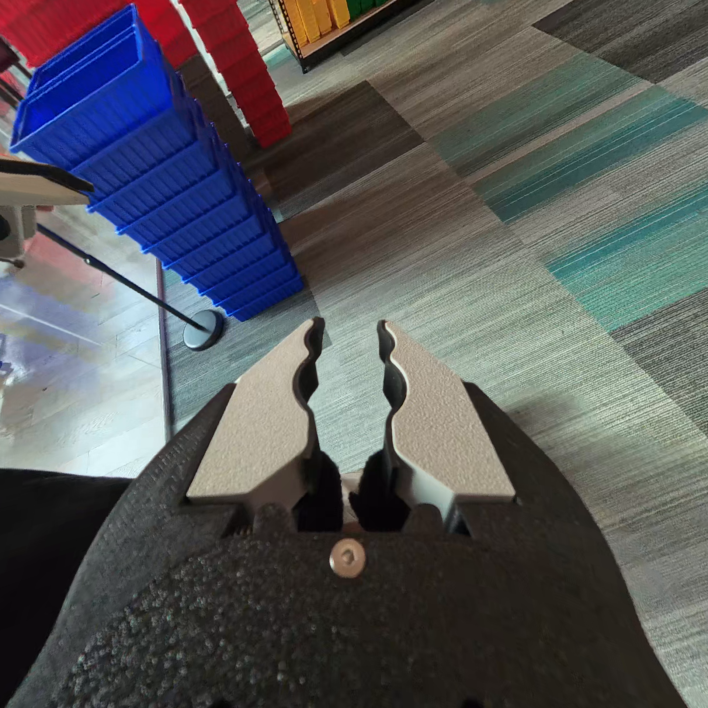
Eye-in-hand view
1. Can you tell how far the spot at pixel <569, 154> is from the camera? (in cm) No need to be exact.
It's roughly 136 cm from the lens.
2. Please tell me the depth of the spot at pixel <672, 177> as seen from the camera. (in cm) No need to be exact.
It's roughly 118 cm from the lens.
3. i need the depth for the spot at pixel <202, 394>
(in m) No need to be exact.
I'd estimate 1.47 m.
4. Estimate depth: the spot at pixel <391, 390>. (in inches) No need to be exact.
About 4 in from the camera.
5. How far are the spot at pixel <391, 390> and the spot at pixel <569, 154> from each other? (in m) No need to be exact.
Roughly 1.84 m in a straight line.
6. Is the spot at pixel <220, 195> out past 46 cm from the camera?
Yes
